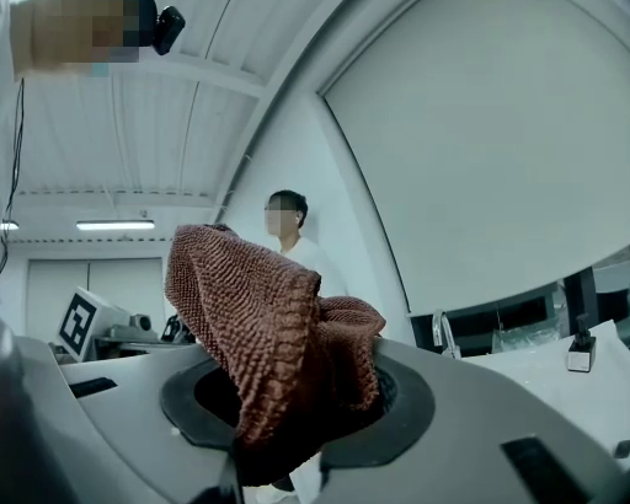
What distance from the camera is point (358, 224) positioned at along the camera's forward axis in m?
0.83

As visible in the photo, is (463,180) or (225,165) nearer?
(463,180)

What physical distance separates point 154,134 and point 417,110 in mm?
2126

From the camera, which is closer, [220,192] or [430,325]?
[430,325]

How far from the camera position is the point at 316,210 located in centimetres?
103.8

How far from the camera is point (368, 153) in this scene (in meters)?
0.94

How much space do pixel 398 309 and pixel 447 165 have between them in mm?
652

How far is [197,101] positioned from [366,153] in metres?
1.45

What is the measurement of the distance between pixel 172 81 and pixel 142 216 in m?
2.26

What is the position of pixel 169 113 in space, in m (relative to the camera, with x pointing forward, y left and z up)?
(1.076, 1.241, 1.202)

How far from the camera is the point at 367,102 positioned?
2.905 feet

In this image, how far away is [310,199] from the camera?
107.4 centimetres

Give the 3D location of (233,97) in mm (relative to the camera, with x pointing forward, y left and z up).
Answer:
(1188, 665, 1312)

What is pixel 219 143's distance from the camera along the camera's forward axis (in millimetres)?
1609

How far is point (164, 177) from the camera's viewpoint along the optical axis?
5.759 feet

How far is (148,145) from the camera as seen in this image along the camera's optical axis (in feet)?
4.15

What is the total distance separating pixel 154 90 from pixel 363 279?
2.00 metres

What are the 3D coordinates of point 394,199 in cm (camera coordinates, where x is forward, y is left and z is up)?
(85.4, -38.5, 24.6)

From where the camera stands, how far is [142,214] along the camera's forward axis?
84.01 inches

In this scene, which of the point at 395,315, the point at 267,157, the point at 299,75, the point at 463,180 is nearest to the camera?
the point at 463,180

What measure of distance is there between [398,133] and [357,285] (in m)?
0.76

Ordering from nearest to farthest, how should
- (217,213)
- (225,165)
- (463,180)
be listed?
1. (463,180)
2. (225,165)
3. (217,213)
